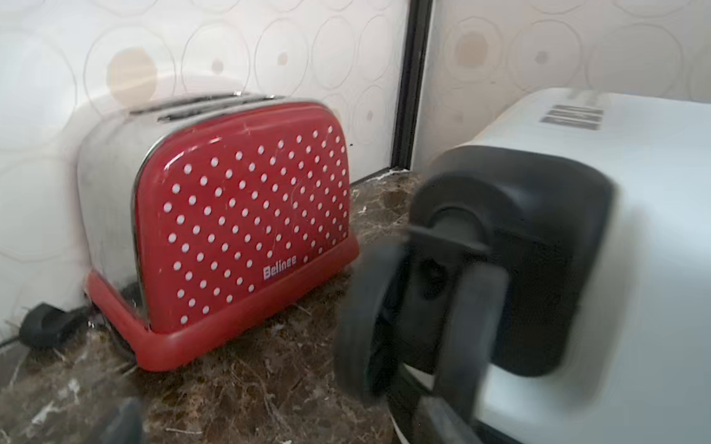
Input: Tell me the distance between the camera and the spot at [197, 83]. (Unit: centimeters)
Output: 47.4 cm.
Input: Hey, which is nearer the camera, the spot at [86, 6] or the spot at [485, 378]?
Output: The spot at [485, 378].
Input: Camera distance of the spot at [194, 74], in centimeters?
Output: 46.6 cm.
Input: Between the spot at [638, 63] and the spot at [22, 156], which is at greater depth?
Output: The spot at [638, 63].
Input: What's the depth to the spot at [215, 389], in centimeters?
Output: 34.8 cm.
Input: I need the actual distance from the spot at [194, 74] to the spot at [485, 378], not the on-screen one. (Unit: centimeters)
Output: 45.1 cm.
